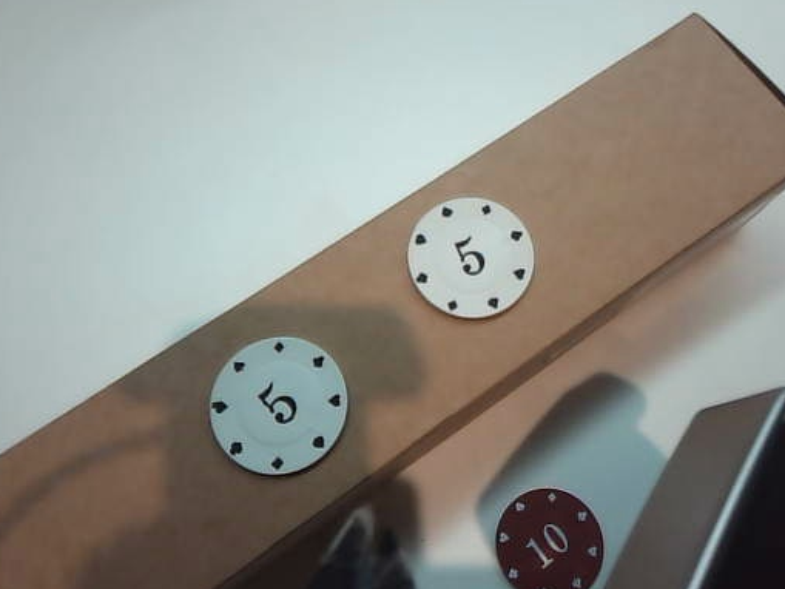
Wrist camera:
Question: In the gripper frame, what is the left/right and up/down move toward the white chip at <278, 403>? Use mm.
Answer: The gripper should go 36mm left and 48mm down.

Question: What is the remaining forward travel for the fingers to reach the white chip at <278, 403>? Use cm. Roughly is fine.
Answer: 9cm ahead.

